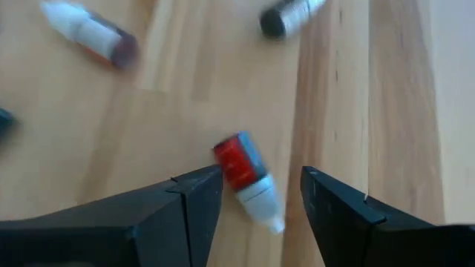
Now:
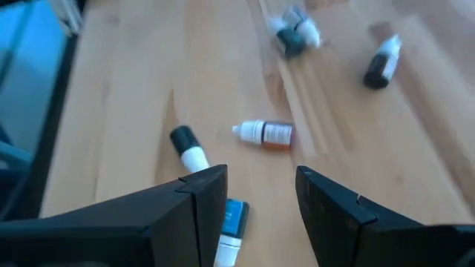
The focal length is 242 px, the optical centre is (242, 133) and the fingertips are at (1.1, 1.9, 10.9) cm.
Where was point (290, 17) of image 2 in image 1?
out of view
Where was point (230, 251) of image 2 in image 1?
out of view
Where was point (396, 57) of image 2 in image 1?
[311, 7]
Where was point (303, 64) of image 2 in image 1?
out of view
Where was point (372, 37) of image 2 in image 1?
out of view
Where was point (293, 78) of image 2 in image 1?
out of view
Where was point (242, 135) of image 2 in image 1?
[50, 18]
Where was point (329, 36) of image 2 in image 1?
out of view
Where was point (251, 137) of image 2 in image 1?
[61, 27]
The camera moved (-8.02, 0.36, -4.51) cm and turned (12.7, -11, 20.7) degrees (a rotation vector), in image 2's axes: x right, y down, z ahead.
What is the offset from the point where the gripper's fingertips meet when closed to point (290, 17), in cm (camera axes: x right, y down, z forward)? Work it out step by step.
In image 1: out of view, so can't triangulate
Estimated depth ≈ 22.8 cm
Right of the camera ≈ 4.6 cm
Down from the camera ≈ -11.1 cm
From the fingertips = (right, down, depth) - fingertips = (4.6, -11.1, 22.8) - (1.1, 1.9, 10.9) = (3.5, -13.0, 11.9) cm
Would closing now pinch that exact spot? no
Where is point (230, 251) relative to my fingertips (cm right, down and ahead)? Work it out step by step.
In image 1: out of view, so can't triangulate
Estimated depth ≈ 15.3 cm
Right of the camera = (x - centre x) · depth / focal length = (230 - 242) · 15.3 / 242 = -0.8 cm
Down from the camera = (y - centre y) · depth / focal length = (251 - 133) · 15.3 / 242 = 7.5 cm
From the fingertips = (right, down, depth) - fingertips = (-0.8, 7.5, 15.3) - (1.1, 1.9, 10.9) = (-1.9, 5.6, 4.4) cm
Would closing now pinch that exact spot? no
